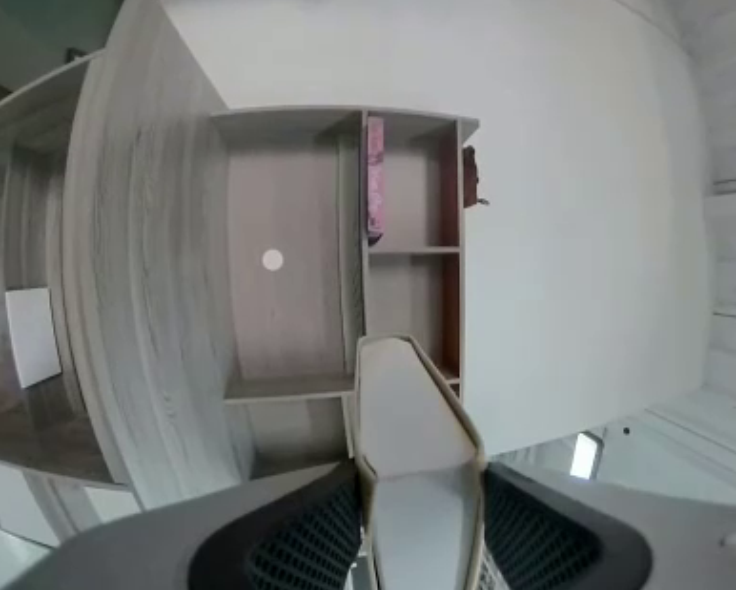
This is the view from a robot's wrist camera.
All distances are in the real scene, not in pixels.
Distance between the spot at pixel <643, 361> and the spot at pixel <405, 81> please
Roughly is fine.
roughly 1370 mm
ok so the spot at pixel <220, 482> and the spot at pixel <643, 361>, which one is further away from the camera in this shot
the spot at pixel <643, 361>
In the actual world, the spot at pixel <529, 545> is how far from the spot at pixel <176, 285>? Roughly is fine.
roughly 562 mm
